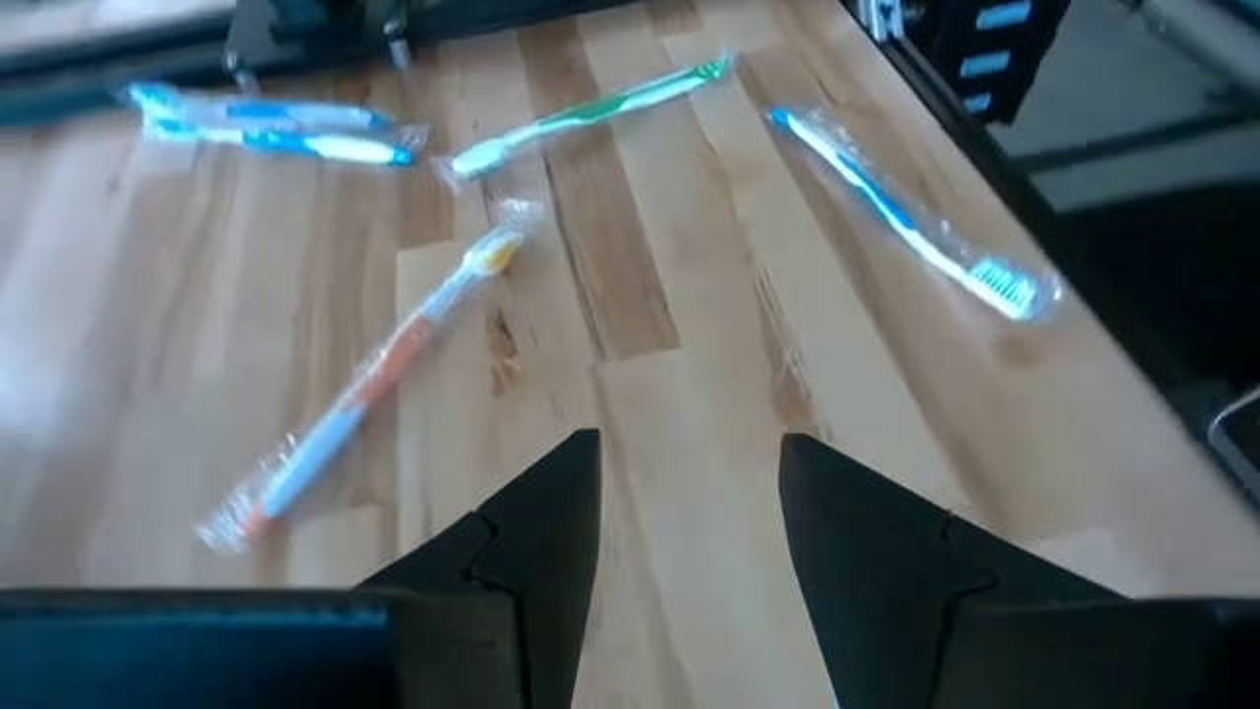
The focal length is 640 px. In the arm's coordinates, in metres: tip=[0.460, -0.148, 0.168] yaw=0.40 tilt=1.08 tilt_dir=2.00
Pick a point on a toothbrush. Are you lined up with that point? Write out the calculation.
Toothbrush: pixel (493, 150)
Spot straight below the gripper: (691, 693)
Error right in the picture ~ -0.098 m
Error up in the picture ~ 0.276 m
Picture right, in the arm's axes = (cos(yaw), sin(yaw)) = (cos(0.40), sin(0.40)) = (0.921, 0.389)
Picture up, in the arm's axes = (-sin(yaw), cos(yaw)) = (-0.389, 0.921)
Move = error right * picture right + error up * picture up = -0.098 * (0.921, 0.389) + 0.276 * (-0.389, 0.921) = (-0.198, 0.216) m
Target = tip + move = (0.460, -0.148) + (-0.198, 0.216) = (0.262, 0.068) m
Length of the move = sqrt((-0.198)**2 + 0.216**2) = 0.293 m
Lined up (within 0.02 m)? 0.293 >= 0.02, so no
